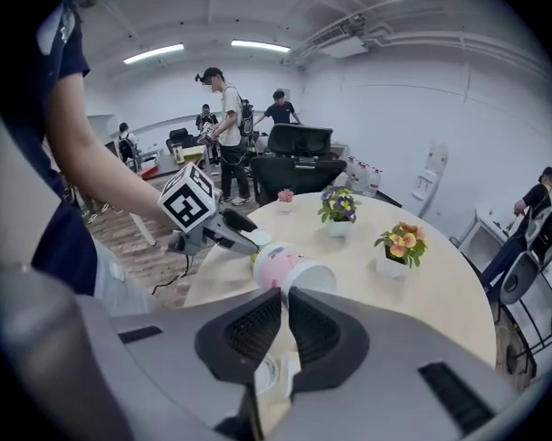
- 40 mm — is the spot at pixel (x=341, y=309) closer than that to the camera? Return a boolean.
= false
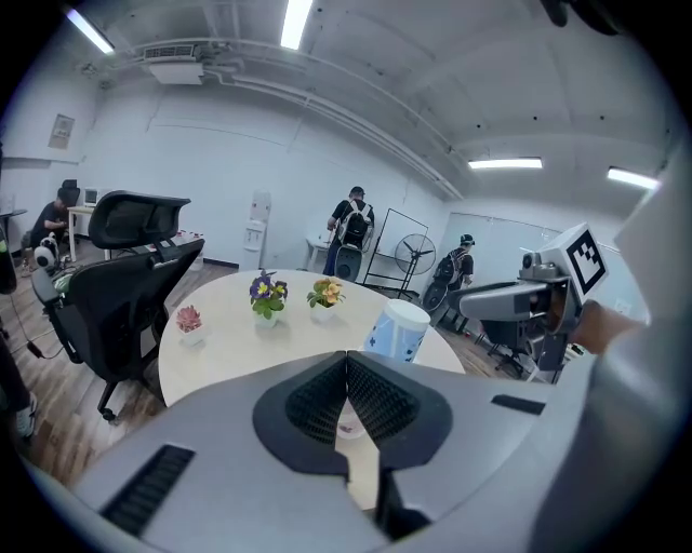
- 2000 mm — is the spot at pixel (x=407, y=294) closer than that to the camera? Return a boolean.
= false
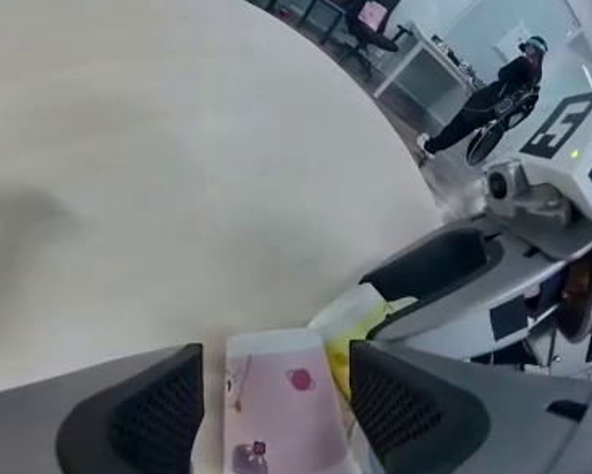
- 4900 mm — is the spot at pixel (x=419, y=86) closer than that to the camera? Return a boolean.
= true
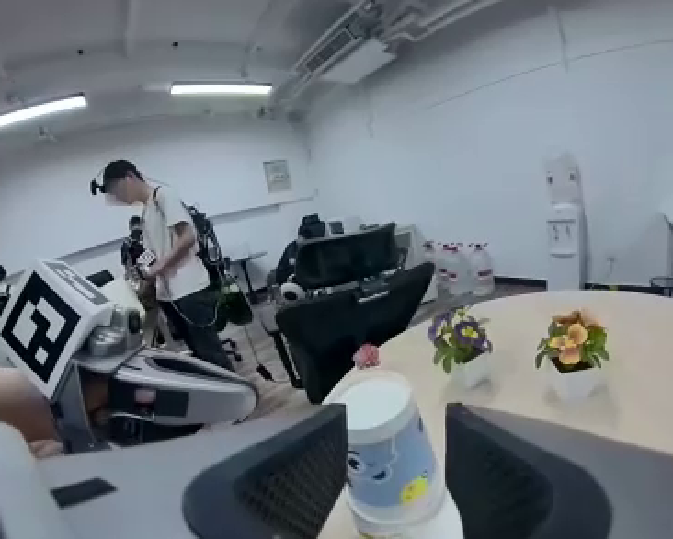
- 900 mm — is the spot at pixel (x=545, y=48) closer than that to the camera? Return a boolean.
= false
